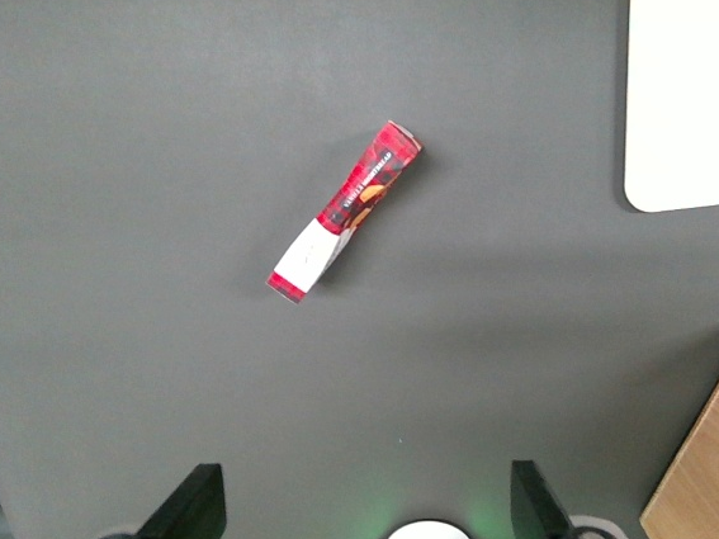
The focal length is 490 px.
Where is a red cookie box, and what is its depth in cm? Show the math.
Position in the image: (346, 211)
Endpoints: (280, 293), (408, 130)
Span in the image = sqrt((408 - 280)**2 + (293 - 130)**2) = 207 px
Real span ~ 23.4 cm
Depth = focal length * real span / span in the image = 490 * 23.4 / 207 = 55.4 cm
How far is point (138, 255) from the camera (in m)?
0.611
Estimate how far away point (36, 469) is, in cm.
73.0
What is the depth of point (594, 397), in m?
0.670
